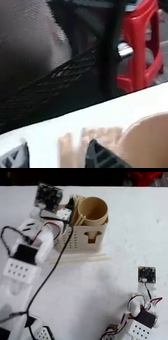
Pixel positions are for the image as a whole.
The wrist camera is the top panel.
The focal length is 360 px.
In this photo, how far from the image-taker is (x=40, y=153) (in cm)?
40.8

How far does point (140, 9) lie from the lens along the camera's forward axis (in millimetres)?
1046

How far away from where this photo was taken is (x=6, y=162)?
4.36 inches

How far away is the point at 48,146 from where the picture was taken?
41.4 centimetres

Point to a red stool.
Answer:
[142,42]

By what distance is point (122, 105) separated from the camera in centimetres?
46.1
